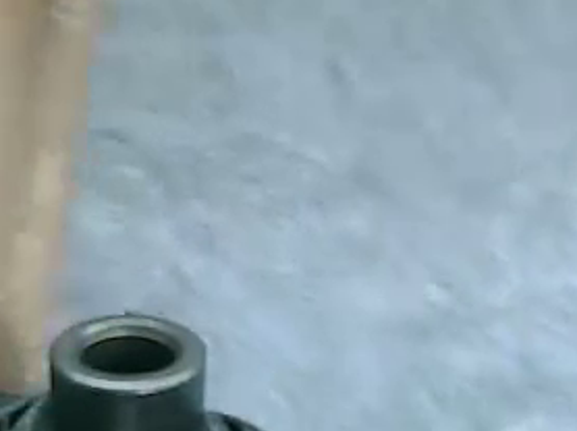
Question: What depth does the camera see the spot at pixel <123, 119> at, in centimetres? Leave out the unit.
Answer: 26.4

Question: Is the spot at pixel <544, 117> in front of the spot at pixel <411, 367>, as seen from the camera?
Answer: No

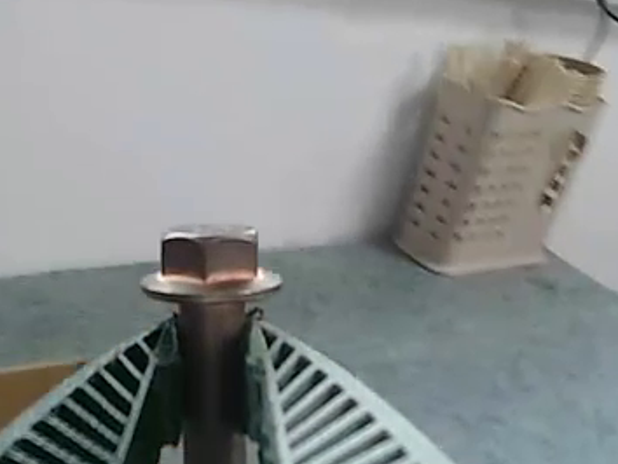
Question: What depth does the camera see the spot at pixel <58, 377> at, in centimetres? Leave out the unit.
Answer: 37.4

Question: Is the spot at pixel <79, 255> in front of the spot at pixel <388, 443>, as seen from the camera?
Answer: No

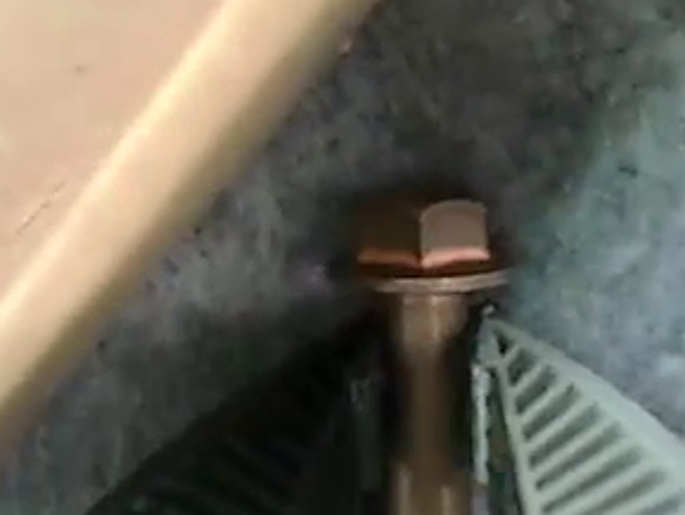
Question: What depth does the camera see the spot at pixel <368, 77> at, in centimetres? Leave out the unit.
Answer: 12.2

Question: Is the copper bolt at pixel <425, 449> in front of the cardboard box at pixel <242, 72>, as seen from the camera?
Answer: No

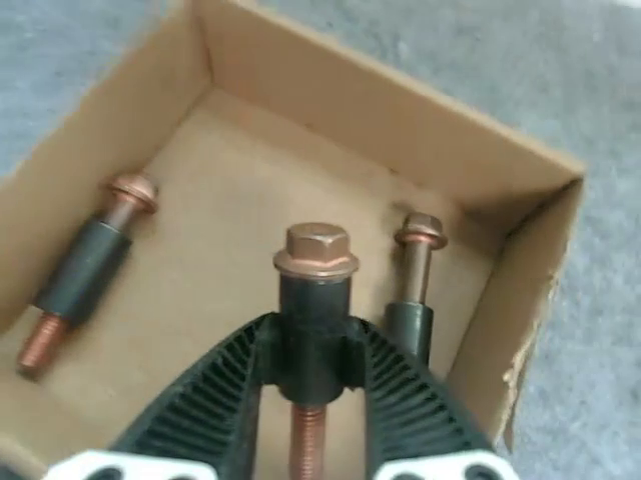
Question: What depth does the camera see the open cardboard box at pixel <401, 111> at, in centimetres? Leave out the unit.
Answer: 16.5

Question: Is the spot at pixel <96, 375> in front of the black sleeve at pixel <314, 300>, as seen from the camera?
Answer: No

